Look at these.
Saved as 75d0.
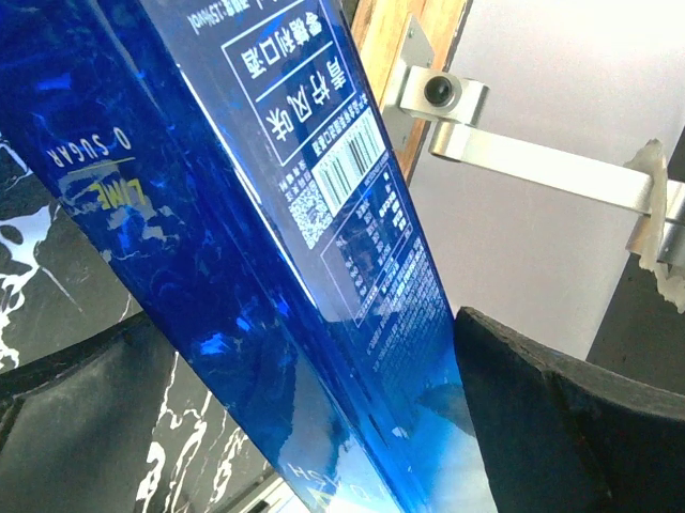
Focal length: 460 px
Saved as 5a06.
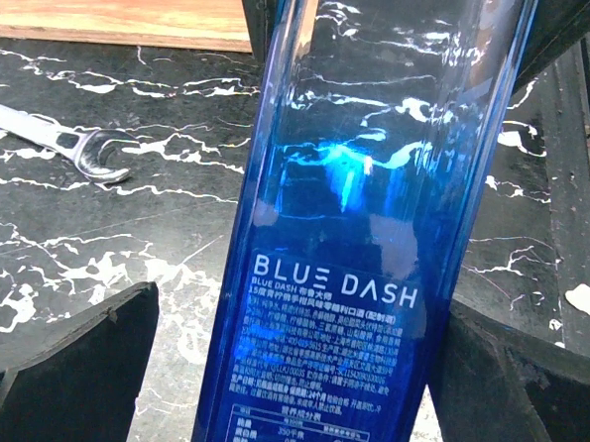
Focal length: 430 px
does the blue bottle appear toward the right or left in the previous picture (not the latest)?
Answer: left
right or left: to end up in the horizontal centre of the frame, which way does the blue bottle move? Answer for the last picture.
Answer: left
